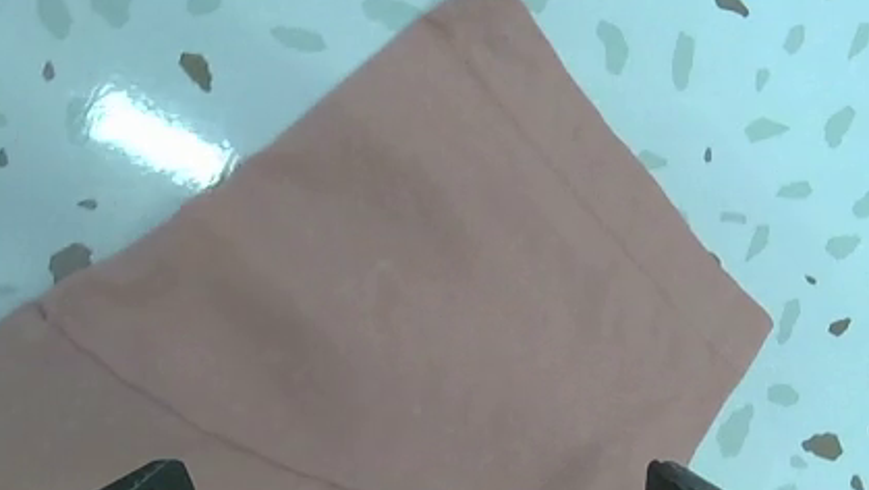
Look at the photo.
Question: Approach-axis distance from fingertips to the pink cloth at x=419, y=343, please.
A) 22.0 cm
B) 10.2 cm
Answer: B)

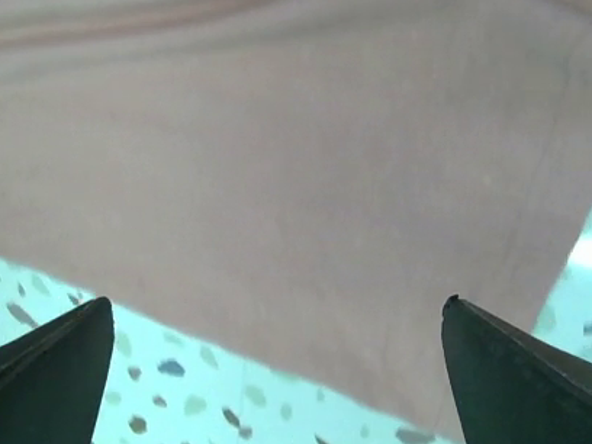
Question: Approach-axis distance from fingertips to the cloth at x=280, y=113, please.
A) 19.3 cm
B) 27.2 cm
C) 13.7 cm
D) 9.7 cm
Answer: C)

